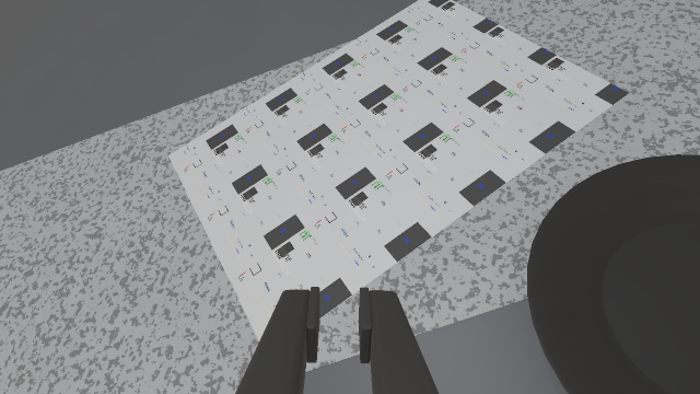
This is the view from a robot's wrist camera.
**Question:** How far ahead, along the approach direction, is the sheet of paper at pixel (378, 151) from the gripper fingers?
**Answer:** ~21.0 cm

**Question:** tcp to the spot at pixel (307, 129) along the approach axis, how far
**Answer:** ~24.8 cm

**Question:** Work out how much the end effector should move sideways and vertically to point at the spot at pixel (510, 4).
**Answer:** Right 14.9 cm; up 6.9 cm

